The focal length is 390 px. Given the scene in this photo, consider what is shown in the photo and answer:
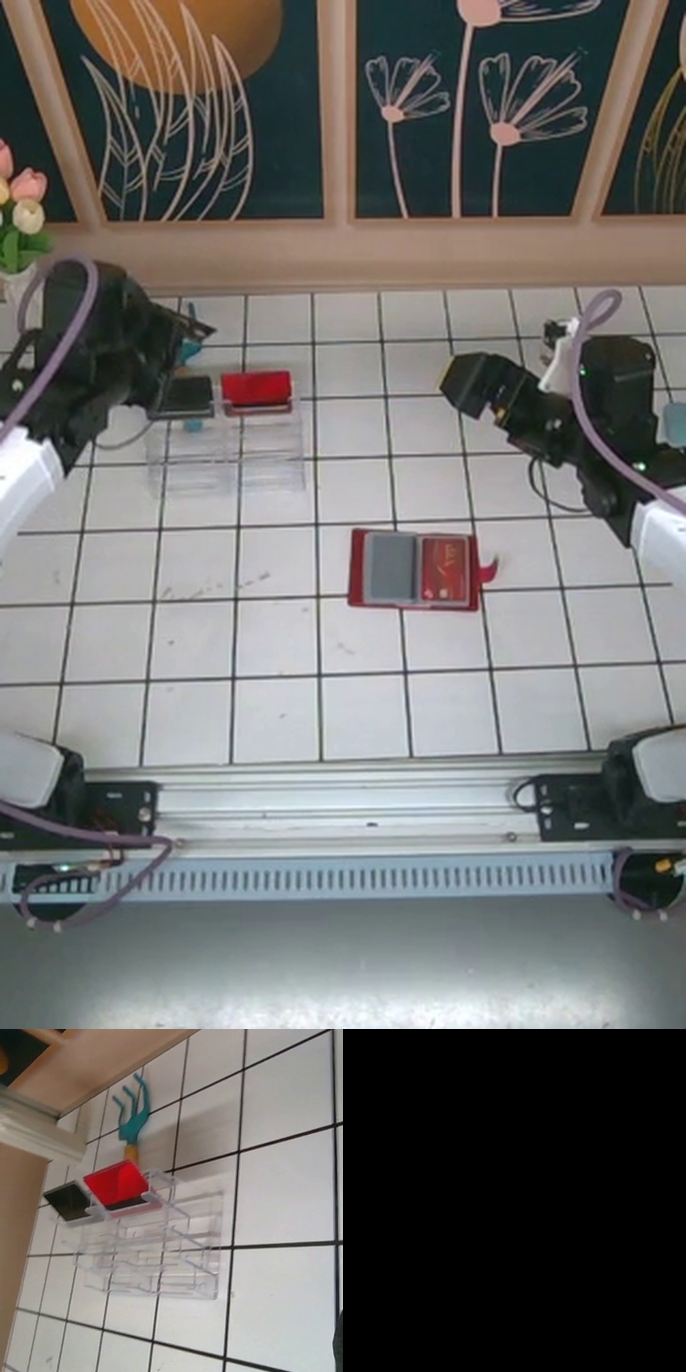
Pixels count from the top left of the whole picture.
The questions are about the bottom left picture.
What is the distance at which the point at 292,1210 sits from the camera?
340 millimetres

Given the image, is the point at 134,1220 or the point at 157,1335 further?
the point at 134,1220

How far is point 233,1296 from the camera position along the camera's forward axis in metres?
0.360

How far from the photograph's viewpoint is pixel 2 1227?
77.3 cm

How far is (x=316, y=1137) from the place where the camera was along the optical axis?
34.2 centimetres

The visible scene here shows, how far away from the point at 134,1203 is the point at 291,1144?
155 millimetres

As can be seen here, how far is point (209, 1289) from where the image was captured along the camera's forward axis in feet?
1.253

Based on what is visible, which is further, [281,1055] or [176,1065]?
[176,1065]

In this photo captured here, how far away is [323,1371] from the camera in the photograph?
28.6 cm

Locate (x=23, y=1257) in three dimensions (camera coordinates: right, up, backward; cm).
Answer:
(-29.7, -11.6, -75.2)

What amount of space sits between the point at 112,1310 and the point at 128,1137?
24.6 cm

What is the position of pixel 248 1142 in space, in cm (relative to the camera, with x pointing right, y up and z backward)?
(7.8, 6.0, -39.8)

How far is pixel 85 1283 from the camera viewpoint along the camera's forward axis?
21.76 inches

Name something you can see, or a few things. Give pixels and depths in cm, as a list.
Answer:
- toy rake (135, 1114): 57.4 cm

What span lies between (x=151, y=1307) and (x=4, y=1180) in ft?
1.683

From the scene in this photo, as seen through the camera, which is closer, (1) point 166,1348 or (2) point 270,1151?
(2) point 270,1151

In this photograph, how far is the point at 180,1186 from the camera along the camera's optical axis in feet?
1.499

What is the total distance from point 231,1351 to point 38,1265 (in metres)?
0.457
